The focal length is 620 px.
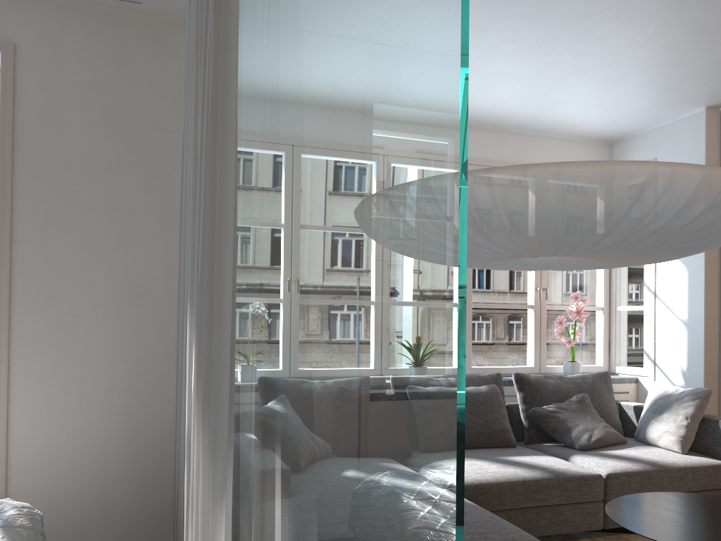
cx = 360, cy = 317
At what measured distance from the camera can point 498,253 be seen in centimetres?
209

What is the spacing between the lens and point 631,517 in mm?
2415

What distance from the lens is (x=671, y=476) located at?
3564 millimetres

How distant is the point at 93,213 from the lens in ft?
10.2

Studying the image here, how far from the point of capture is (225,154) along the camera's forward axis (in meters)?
1.59

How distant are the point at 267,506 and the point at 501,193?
40.8 inches

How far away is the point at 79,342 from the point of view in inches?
122

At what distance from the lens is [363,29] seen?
84 cm

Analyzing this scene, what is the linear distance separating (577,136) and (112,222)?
12.4 ft

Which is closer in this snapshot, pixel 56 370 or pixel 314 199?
pixel 314 199

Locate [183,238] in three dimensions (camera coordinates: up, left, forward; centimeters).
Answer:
(35, 78, 273)

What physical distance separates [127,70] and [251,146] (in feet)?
6.03

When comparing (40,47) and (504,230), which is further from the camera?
(40,47)

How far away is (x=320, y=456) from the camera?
3.34ft

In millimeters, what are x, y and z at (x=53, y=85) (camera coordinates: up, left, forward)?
(1139, 1512, 3062)

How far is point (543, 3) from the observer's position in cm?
305

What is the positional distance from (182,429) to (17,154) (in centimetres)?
170

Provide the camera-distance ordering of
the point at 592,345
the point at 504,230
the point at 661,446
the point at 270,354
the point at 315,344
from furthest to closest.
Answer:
the point at 592,345
the point at 661,446
the point at 504,230
the point at 270,354
the point at 315,344

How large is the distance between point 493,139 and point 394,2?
14.6 ft

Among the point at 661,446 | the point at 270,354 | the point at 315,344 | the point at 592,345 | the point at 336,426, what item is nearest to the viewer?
the point at 336,426

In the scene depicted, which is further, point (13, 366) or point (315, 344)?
point (13, 366)

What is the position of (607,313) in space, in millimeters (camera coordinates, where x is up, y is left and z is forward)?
(30, -2098, 5294)

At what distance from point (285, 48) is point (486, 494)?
249cm
